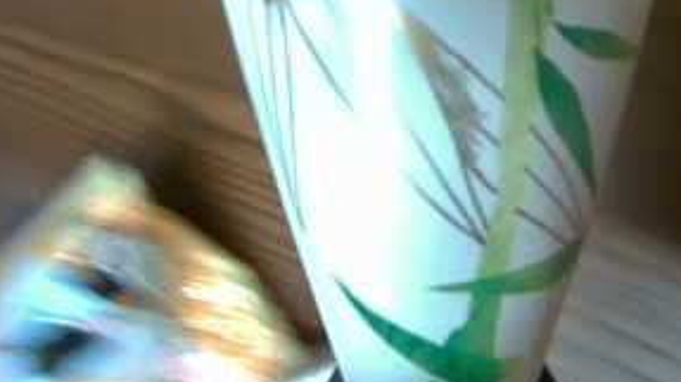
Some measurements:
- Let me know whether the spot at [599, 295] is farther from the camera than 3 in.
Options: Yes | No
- Yes
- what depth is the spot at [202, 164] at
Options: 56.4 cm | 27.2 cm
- 27.2 cm
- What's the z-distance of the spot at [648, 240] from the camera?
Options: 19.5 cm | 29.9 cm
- 19.5 cm
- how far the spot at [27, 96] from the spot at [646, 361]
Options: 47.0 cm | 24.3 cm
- 24.3 cm
